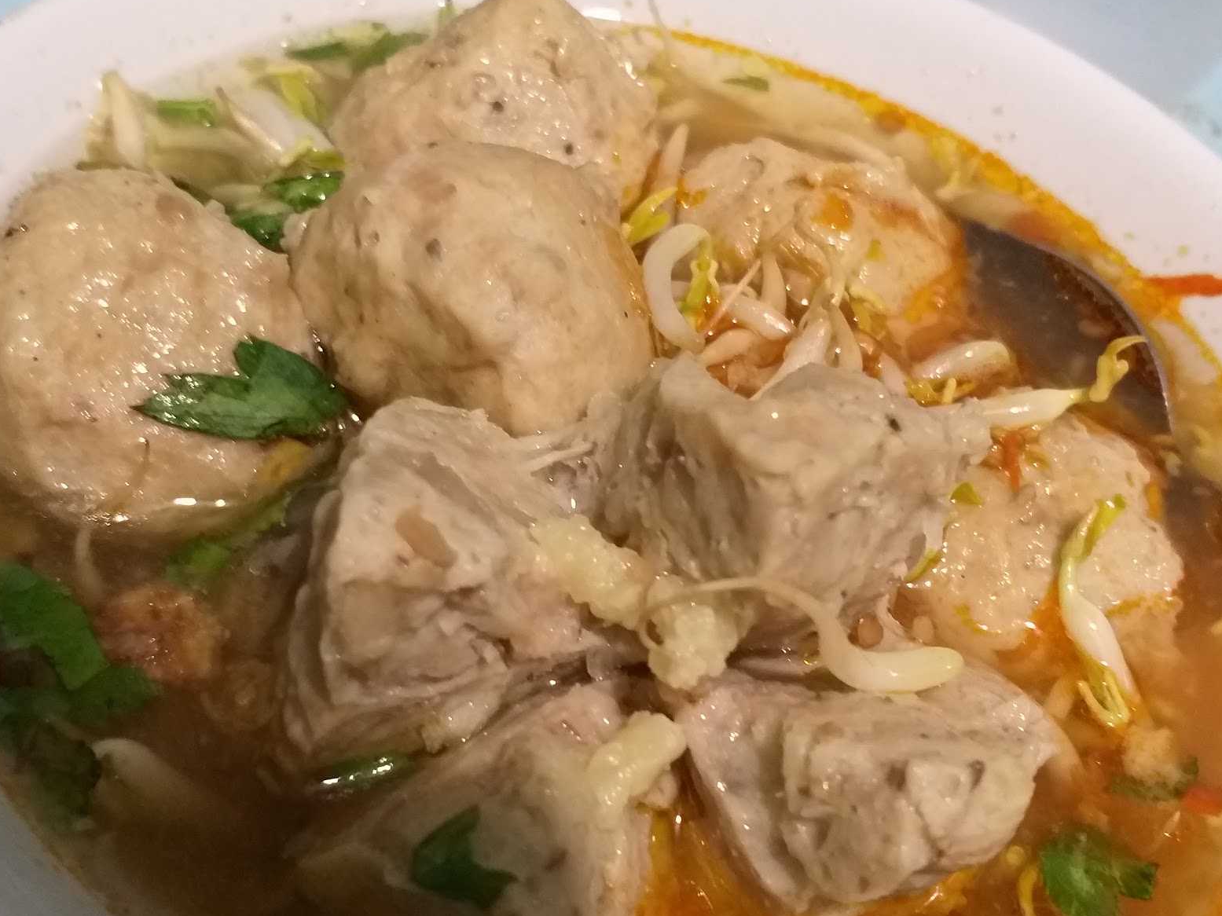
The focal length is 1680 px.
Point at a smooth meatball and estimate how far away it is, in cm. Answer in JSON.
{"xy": [115, 350], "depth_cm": 18.7}
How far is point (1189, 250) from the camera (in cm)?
23.3
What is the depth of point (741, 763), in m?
0.183
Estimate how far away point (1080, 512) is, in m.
0.215
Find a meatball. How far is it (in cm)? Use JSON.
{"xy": [429, 586], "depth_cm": 16.7}
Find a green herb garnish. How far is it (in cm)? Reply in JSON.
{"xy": [60, 704], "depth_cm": 17.8}
